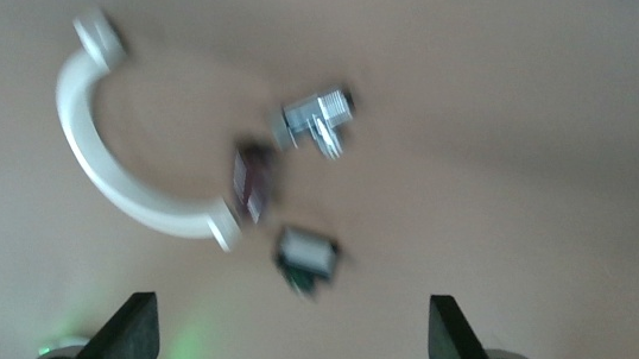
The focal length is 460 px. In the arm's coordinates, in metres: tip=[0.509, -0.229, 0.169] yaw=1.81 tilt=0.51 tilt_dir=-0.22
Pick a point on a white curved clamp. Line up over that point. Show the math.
White curved clamp: pixel (160, 212)
Going straight down, the gripper lands at: (368, 105)
Error right in the image ≈ -0.174 m
Error up in the image ≈ -0.114 m
Image right, in the arm's axes = (cos(yaw), sin(yaw)) = (cos(1.81), sin(1.81)) = (-0.237, 0.972)
Image up, in the arm's axes = (-sin(yaw), cos(yaw)) = (-0.972, -0.237)
Move = error right * image right + error up * image up = -0.174 * (-0.237, 0.972) + (-0.114) * (-0.972, -0.237) = (0.152, -0.142) m
New position = tip + move = (0.509, -0.229) + (0.152, -0.142) = (0.661, -0.371) m
Length of the move = sqrt(0.152^2 + (-0.142)^2) = 0.208 m
Already lined up (within 0.02 m)? 0.208 >= 0.02, so no
